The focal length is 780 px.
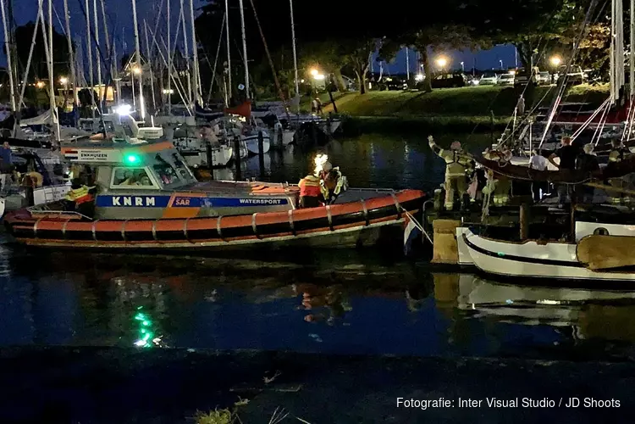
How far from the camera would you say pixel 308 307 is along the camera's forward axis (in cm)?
1298

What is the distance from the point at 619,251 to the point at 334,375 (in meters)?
6.43

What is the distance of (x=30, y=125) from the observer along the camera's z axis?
35969 mm

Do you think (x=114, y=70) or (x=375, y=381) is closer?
(x=375, y=381)

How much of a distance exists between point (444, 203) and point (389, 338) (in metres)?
5.35

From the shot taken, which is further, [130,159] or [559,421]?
[130,159]

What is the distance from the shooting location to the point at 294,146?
4691cm

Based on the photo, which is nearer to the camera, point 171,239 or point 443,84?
point 171,239

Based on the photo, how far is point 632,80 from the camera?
69.9 ft

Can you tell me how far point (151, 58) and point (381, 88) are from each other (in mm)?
28339

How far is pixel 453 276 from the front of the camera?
14445 millimetres

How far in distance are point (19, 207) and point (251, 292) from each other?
10826mm

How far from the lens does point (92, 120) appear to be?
41.4 m

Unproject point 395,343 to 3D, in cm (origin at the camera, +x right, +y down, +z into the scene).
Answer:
(109, 183, 1088)

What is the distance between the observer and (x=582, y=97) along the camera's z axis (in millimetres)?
48562

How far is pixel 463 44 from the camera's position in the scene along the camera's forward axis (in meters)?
62.5

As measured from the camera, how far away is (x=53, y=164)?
27578mm

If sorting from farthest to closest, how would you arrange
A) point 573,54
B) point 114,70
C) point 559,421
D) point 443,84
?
1. point 443,84
2. point 114,70
3. point 573,54
4. point 559,421

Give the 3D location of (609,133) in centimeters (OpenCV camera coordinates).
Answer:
(1004, -270, 2692)

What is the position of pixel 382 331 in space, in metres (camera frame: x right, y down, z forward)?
(0.95, 1.76, 11.48)

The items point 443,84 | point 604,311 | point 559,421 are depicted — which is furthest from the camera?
point 443,84

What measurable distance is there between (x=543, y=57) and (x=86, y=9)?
40.9 metres

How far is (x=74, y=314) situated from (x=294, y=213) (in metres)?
4.88
